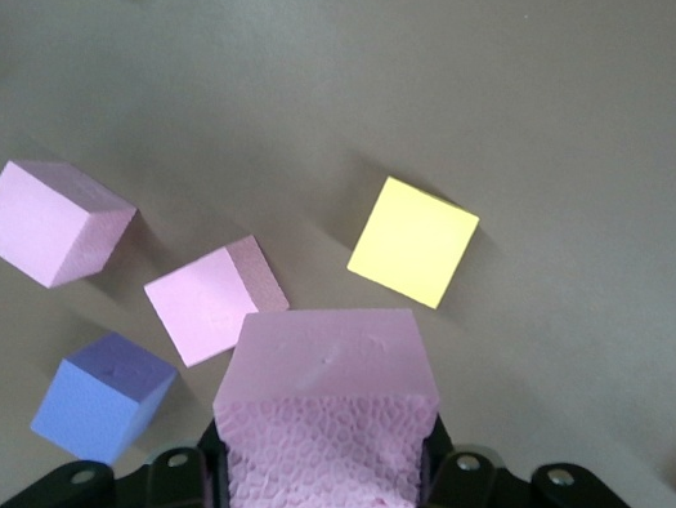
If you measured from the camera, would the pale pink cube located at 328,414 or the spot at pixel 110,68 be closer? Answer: The pale pink cube located at 328,414.
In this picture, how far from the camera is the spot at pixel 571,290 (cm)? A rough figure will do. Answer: Approximately 35 centimetres.
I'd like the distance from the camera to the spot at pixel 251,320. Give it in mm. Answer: Approximately 165 millimetres.
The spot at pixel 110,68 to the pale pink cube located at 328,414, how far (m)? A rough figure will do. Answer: Approximately 0.34 metres.
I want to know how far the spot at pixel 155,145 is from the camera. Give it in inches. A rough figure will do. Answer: Approximately 15 inches.
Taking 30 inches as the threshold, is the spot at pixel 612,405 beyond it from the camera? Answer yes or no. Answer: No.
